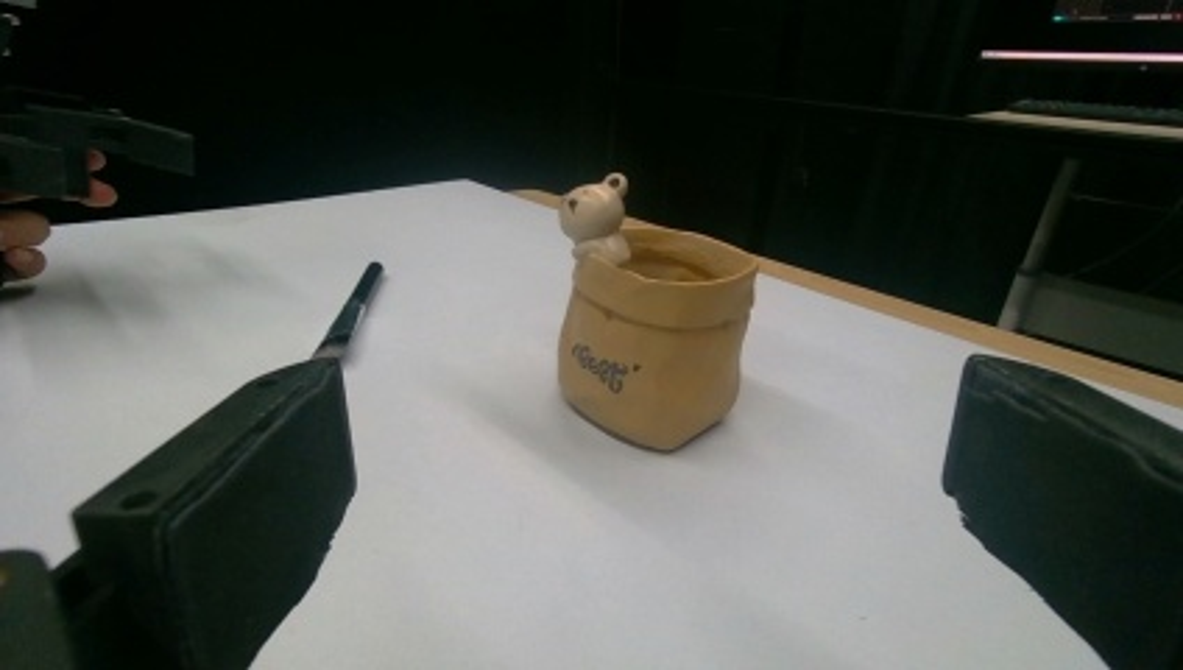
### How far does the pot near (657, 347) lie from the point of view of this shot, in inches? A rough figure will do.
About 9 inches

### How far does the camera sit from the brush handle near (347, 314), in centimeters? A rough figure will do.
About 35 centimeters

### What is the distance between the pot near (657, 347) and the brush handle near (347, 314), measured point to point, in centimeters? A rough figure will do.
About 20 centimeters

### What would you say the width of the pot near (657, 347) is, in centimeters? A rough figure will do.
About 8 centimeters

